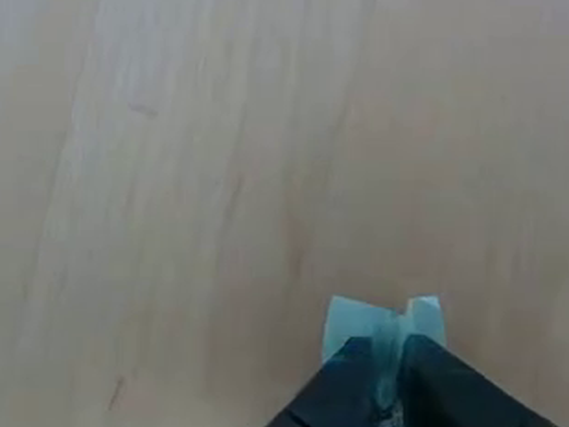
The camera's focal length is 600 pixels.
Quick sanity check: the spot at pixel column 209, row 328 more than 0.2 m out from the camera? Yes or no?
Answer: No.
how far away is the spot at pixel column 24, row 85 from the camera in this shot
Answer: 0.101 m.
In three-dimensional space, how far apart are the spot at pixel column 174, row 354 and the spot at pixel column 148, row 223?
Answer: 0.023 m.
